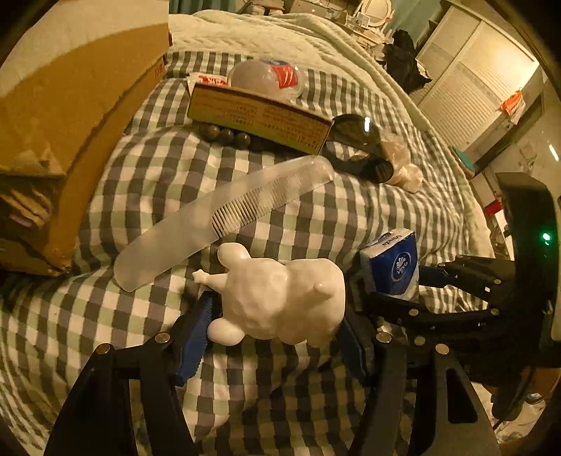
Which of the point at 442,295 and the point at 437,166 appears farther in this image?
the point at 437,166

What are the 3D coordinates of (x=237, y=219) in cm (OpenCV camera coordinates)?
(-2.1, -1.2, 12.4)

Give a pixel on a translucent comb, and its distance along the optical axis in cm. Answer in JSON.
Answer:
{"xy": [224, 218], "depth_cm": 12.2}

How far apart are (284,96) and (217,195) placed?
0.150 meters

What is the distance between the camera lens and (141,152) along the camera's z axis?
115 mm

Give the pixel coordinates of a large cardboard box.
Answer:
(70, 105)

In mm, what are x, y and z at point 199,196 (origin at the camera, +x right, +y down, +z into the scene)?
(-43, -26, 118)

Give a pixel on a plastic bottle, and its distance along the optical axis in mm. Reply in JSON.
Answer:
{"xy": [270, 75], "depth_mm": 164}

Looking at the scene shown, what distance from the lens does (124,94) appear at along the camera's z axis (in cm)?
10.3

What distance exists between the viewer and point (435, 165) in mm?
310

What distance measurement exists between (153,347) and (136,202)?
0.268 feet

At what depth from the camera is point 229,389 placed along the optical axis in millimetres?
101

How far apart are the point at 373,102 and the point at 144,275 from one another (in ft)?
1.265

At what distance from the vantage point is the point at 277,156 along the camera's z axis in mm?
147

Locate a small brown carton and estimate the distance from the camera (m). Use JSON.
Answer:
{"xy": [259, 119], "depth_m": 0.134}

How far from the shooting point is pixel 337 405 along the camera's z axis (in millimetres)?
110

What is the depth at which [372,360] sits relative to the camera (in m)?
0.065

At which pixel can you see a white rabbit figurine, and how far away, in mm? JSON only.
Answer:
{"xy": [281, 298], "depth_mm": 95}

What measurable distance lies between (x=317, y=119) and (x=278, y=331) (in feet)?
0.445

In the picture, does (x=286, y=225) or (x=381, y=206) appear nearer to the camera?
(x=286, y=225)

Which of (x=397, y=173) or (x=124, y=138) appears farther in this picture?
(x=397, y=173)

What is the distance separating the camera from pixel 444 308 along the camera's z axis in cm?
17.3
